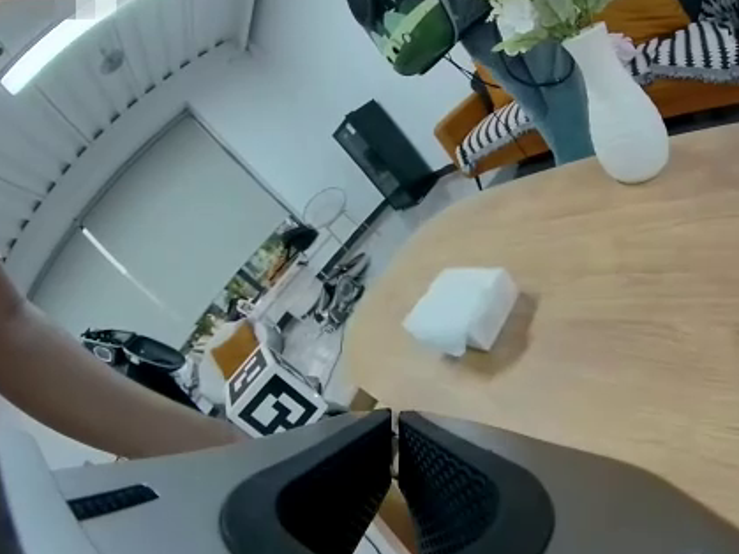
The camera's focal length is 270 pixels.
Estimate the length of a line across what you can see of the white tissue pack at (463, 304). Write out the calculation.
Real size ~ 10.8 cm
Opposite edges: (439, 352), (481, 269)
Apparent size = sqrt((481 - 439)**2 + (352 - 269)**2) = 93 px
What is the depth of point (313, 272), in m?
2.626
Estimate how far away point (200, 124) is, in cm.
228.7
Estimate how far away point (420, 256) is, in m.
0.578
